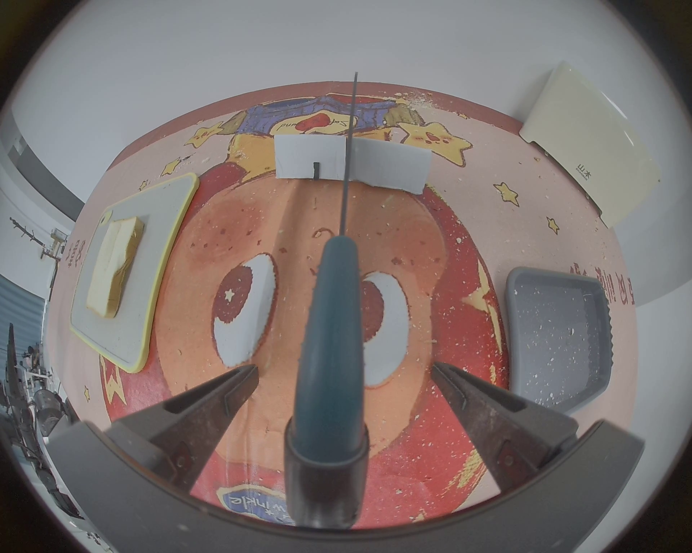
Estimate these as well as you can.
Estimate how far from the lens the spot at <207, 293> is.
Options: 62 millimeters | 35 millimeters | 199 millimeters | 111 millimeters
111 millimeters
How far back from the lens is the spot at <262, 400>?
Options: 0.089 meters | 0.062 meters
0.089 meters
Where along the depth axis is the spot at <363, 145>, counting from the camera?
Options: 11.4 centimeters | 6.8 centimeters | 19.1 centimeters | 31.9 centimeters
11.4 centimeters
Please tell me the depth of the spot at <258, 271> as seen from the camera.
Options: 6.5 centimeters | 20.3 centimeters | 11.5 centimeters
11.5 centimeters
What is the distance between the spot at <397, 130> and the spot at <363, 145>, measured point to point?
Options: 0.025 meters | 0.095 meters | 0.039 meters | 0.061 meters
0.095 meters
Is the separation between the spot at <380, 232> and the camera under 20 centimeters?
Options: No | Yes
Yes
